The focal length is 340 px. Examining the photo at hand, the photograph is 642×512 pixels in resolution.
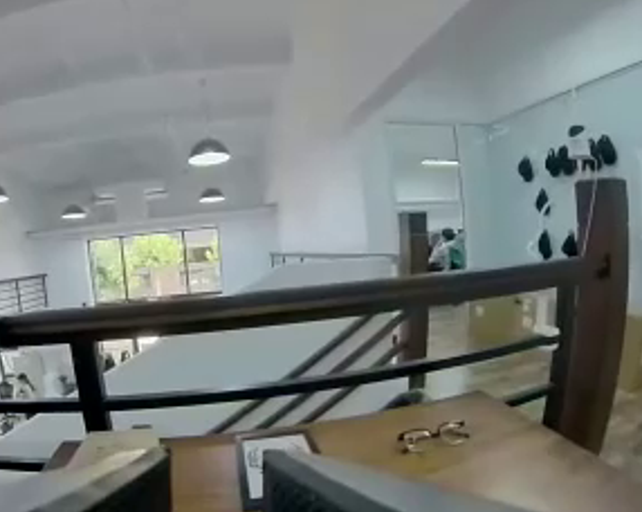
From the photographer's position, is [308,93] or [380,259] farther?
[308,93]

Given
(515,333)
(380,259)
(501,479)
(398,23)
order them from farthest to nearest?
1. (515,333)
2. (380,259)
3. (398,23)
4. (501,479)

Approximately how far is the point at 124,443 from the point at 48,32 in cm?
405.6

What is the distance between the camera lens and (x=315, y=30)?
10.605 ft

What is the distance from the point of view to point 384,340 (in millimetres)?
2451

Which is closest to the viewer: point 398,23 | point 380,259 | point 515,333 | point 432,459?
point 432,459

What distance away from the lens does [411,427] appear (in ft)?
2.183

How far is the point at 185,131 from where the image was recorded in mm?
4678

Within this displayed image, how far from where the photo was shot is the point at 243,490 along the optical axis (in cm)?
45.7

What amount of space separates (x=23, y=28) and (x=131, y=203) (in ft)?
9.317

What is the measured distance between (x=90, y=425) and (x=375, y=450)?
63.5cm

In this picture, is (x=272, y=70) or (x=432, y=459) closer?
(x=432, y=459)

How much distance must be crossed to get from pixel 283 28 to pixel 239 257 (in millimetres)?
3339

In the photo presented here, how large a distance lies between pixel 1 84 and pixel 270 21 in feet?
10.917

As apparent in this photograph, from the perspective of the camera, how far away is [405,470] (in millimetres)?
529

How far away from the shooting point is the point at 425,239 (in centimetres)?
240.4

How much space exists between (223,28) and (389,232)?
2826 mm

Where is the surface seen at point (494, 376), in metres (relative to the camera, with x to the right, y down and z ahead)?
(1.503, 0.966, 2.775)

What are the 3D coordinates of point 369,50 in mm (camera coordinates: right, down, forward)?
(403, -1464, 2341)

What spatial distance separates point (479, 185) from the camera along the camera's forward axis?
3892 mm

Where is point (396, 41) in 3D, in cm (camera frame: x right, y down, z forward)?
(51.8, -131.5, 200.8)

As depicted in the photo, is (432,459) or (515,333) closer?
(432,459)

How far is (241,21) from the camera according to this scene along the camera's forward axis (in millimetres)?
3255
